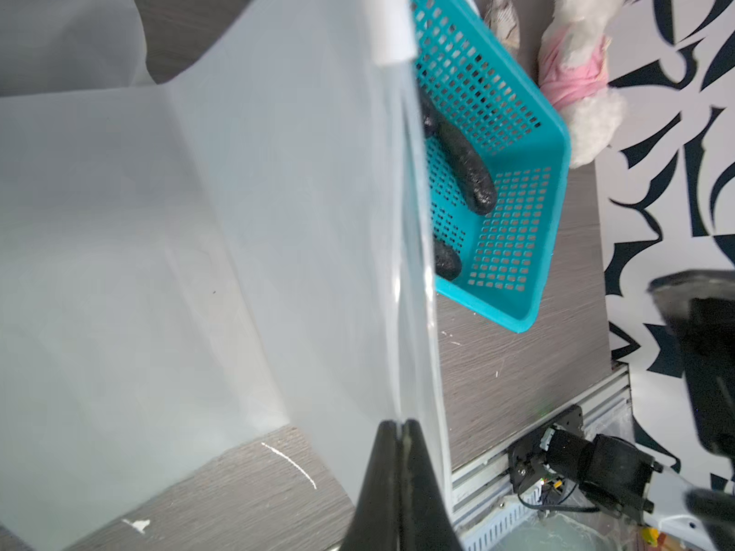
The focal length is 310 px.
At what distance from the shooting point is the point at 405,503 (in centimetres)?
6.6

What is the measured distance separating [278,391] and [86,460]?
13.6 centimetres

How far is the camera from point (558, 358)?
1.719ft

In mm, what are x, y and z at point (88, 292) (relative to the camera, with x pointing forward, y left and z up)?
(247, 204, -11)

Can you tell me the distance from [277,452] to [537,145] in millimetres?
453

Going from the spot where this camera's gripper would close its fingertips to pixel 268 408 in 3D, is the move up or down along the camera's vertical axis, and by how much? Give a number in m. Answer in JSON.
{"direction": "down", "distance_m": 0.072}

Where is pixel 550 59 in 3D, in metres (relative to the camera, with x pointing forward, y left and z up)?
(0.450, -0.288, 0.318)

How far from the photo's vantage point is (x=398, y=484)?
0.232 feet

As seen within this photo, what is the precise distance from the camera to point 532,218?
0.370m

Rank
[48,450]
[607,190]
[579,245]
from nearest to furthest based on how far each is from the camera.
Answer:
[48,450] < [579,245] < [607,190]

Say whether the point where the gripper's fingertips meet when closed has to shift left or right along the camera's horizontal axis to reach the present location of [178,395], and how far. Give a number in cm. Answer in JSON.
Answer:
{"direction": "left", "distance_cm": 16.4}

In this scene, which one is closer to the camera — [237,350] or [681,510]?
[237,350]

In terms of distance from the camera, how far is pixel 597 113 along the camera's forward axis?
1.411ft

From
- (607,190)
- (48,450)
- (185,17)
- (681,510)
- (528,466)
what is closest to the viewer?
(48,450)

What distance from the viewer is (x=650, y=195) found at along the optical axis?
0.571 metres

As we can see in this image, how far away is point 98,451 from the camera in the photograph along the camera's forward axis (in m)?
0.253

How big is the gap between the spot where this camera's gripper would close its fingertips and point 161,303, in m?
0.244

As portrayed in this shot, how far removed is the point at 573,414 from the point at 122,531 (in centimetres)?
61.2

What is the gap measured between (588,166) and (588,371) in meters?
0.380

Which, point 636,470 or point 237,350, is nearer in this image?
point 237,350

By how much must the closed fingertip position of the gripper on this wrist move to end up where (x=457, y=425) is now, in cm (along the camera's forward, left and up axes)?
(32.2, -11.6, -14.4)

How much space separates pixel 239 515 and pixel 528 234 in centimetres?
41.0

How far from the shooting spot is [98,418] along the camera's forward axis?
25.2cm

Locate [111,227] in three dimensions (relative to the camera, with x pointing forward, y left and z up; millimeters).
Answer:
(250, 192, 35)

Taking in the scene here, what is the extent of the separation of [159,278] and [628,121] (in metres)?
0.838

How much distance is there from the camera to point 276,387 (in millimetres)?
307

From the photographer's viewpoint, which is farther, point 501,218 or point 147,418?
point 501,218
